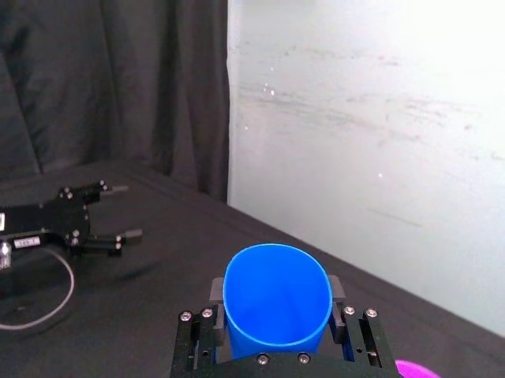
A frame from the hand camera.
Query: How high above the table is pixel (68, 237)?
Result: 0.101m
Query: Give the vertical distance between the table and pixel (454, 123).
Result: 0.183m
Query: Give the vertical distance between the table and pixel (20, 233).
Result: 0.110m
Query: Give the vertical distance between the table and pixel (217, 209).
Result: 0.000m
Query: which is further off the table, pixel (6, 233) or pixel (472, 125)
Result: pixel (472, 125)
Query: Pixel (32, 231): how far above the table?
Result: 0.109m
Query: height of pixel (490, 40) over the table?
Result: 0.322m
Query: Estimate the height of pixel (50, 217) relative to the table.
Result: 0.113m
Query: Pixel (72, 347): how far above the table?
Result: 0.000m
